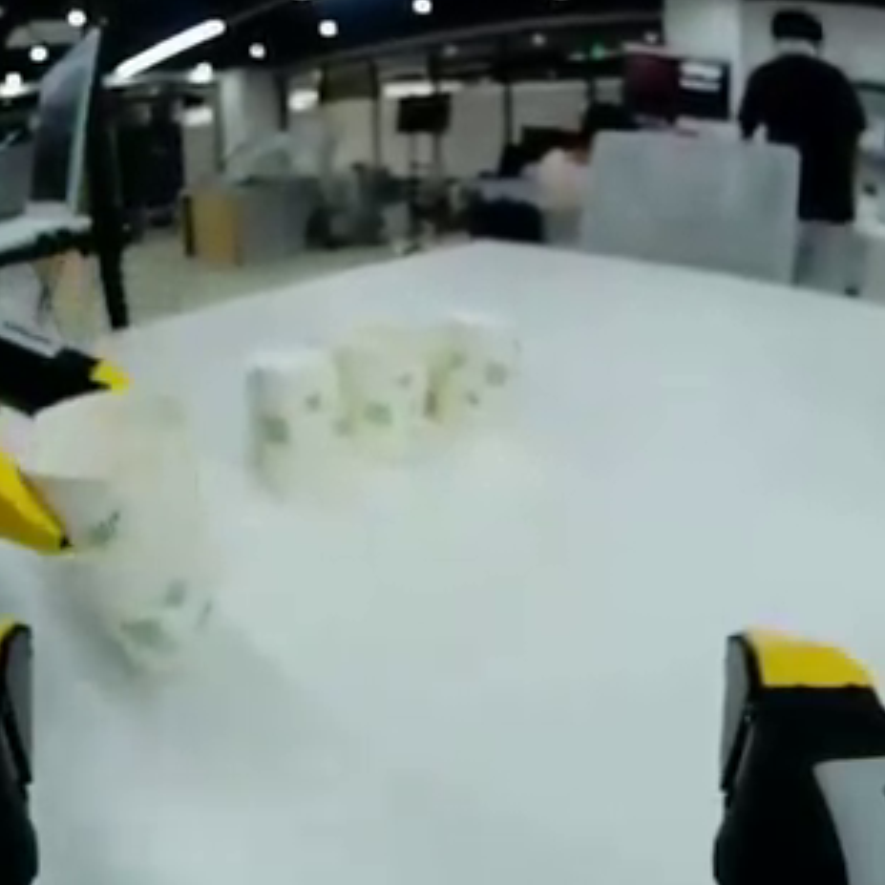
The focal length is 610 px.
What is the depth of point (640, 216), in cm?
109.6
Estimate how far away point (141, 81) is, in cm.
482.7
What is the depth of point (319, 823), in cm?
16.2
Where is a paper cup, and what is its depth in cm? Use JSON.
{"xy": [293, 388], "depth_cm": 34.4}
